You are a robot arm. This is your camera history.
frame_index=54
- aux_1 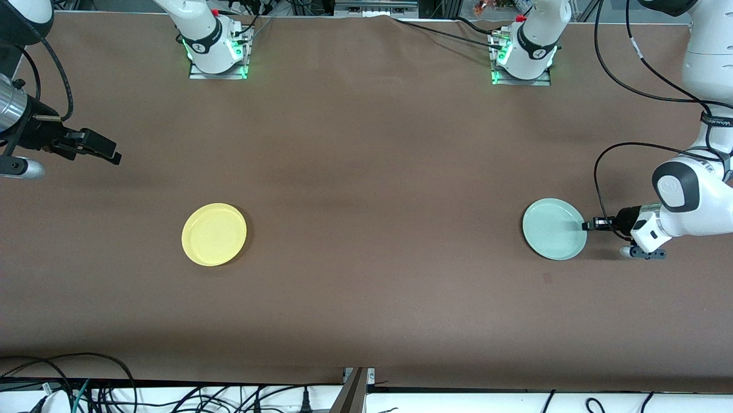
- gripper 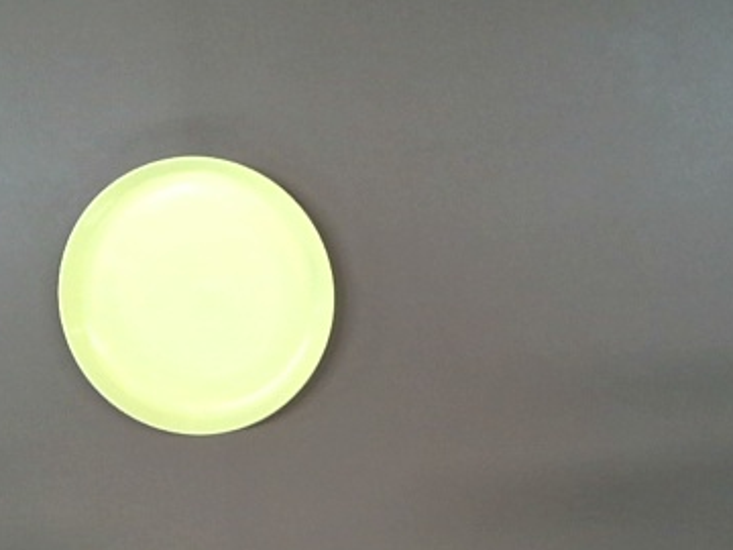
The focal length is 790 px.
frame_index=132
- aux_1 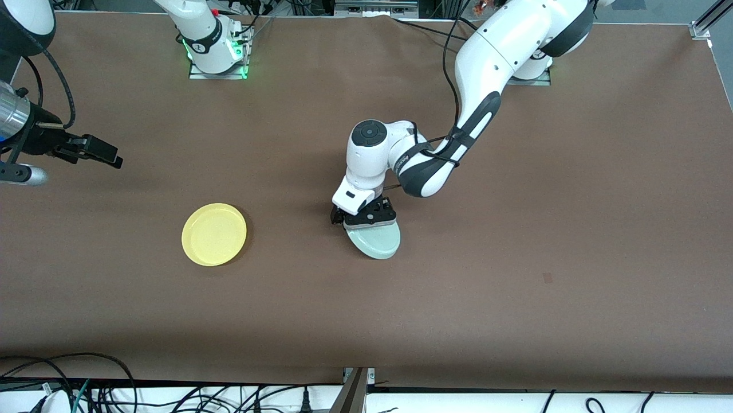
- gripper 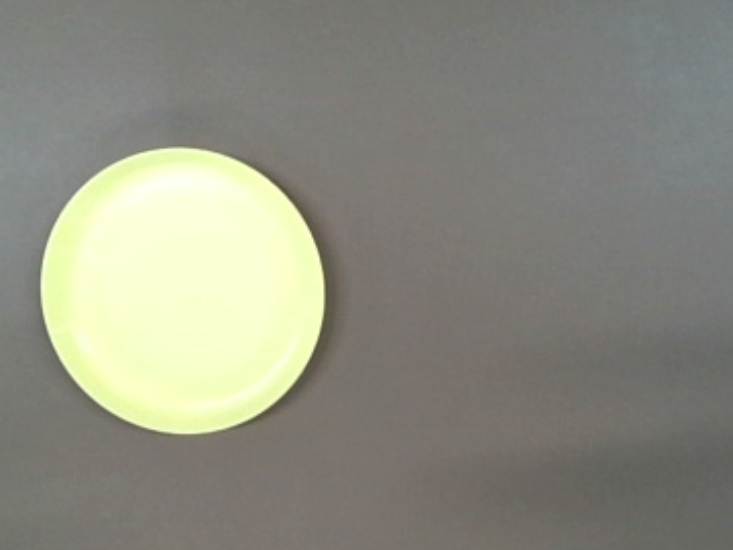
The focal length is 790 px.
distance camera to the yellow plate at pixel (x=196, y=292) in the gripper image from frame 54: 54 centimeters
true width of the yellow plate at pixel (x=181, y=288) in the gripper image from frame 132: 19 centimeters
